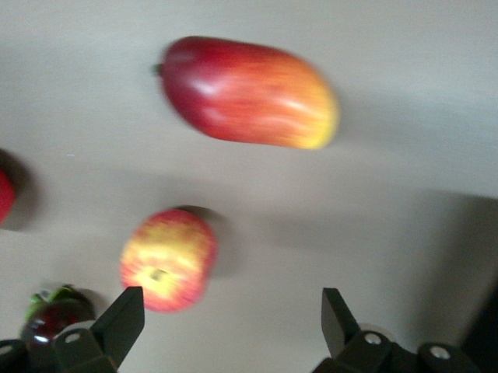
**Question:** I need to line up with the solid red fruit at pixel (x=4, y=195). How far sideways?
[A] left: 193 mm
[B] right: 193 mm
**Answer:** A

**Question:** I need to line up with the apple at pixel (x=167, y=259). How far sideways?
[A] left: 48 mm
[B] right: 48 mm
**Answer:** A

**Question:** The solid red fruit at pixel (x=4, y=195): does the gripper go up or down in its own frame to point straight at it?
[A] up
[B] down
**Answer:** A

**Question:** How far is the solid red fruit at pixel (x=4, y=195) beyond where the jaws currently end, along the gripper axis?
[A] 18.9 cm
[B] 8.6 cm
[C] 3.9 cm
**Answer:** B

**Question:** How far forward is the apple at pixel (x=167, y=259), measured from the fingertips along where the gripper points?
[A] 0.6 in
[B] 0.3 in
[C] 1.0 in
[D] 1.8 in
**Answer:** D

